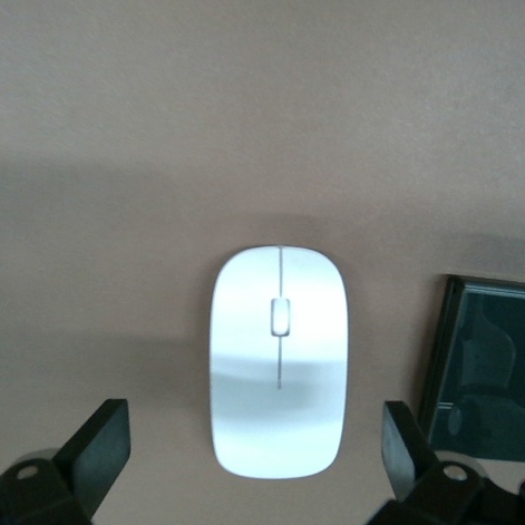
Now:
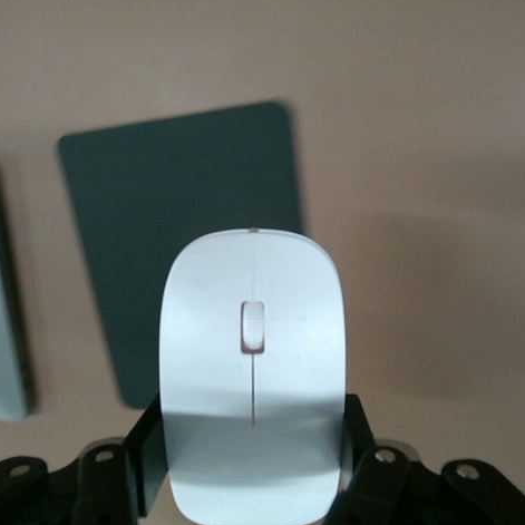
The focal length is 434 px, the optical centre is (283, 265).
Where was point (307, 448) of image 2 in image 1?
moved
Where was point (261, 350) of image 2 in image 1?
moved
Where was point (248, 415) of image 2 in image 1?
moved
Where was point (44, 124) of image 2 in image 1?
out of view
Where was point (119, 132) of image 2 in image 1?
out of view
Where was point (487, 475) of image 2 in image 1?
on the gripper
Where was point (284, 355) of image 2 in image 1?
moved
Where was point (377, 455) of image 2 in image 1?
on the gripper
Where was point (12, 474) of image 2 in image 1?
on the gripper
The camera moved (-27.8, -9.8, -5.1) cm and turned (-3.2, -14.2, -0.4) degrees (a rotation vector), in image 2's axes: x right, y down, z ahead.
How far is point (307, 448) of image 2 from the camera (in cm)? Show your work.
Same point in image 1: it moved, so can't triangulate
Estimated depth ≈ 13.5 cm
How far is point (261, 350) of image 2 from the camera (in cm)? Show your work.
Same point in image 1: it moved, so can't triangulate
Estimated depth ≈ 12.7 cm
